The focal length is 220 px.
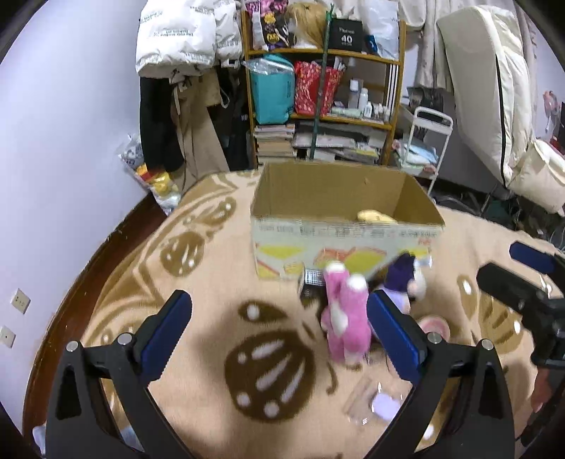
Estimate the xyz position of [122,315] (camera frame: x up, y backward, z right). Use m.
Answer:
(-0.138, -0.265, -0.254)

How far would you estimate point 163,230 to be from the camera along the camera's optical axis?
0.419 m

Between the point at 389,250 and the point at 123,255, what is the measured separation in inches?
48.18

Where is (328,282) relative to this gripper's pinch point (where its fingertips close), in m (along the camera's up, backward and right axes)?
(-0.020, -0.090, 0.052)

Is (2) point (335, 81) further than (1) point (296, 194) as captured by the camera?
Yes

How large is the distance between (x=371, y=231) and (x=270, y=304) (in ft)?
0.512

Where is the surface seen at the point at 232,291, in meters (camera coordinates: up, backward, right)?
(-0.085, -0.291, -0.065)

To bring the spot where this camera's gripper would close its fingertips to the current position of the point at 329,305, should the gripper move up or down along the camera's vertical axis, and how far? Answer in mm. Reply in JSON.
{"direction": "down", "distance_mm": 48}

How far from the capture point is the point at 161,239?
39.4 cm

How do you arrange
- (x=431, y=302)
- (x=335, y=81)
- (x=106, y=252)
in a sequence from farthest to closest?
(x=106, y=252)
(x=335, y=81)
(x=431, y=302)

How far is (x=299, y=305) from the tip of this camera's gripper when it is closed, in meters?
0.159

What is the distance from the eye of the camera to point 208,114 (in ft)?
2.830

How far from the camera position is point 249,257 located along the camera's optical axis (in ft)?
1.092

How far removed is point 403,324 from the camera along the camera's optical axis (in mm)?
76

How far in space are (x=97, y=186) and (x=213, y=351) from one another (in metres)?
1.004

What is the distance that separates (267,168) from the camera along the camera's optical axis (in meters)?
0.326

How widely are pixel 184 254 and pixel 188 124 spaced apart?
77.5 centimetres

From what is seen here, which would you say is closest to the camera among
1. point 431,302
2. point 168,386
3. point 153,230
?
point 168,386

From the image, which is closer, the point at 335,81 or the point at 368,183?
the point at 368,183

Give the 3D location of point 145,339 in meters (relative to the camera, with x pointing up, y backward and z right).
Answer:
(-0.041, -0.064, -0.051)

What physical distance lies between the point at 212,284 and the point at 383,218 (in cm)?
28.3

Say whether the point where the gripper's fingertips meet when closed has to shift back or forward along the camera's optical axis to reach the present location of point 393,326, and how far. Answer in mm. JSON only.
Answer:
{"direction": "back", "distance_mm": 52}

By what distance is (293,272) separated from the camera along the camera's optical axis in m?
0.283

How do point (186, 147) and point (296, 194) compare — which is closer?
point (296, 194)

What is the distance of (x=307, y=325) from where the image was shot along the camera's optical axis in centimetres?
25.5

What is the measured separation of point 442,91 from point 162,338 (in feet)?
4.299

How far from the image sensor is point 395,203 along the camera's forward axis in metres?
0.355
